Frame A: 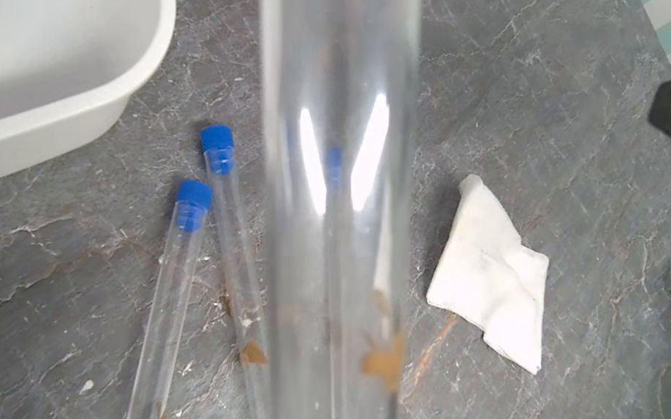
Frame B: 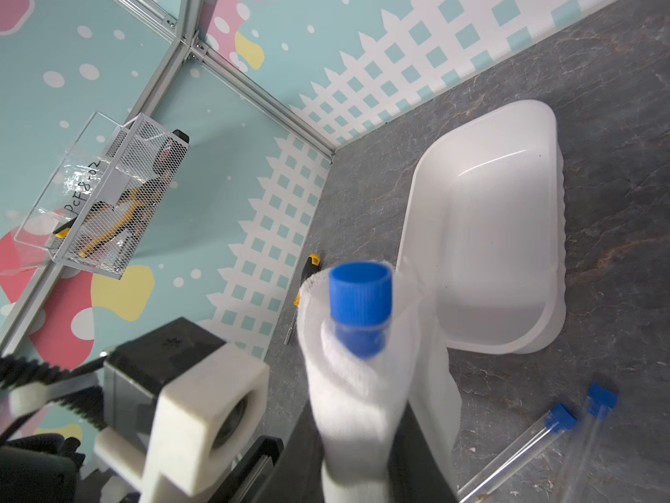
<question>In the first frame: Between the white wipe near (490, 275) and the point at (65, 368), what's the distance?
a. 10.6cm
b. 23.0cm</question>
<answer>b. 23.0cm</answer>
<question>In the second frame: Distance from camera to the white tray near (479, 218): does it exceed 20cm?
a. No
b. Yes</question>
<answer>b. Yes</answer>
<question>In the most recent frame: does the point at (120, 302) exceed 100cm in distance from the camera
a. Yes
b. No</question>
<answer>b. No</answer>
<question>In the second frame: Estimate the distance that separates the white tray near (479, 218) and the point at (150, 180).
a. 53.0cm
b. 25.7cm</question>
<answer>a. 53.0cm</answer>
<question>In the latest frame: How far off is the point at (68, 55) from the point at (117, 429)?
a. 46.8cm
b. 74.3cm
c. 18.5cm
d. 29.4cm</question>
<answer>b. 74.3cm</answer>
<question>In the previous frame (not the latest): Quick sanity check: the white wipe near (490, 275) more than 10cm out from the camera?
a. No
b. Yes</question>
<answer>b. Yes</answer>
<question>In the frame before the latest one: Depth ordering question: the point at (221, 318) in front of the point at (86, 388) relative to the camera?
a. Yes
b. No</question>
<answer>b. No</answer>
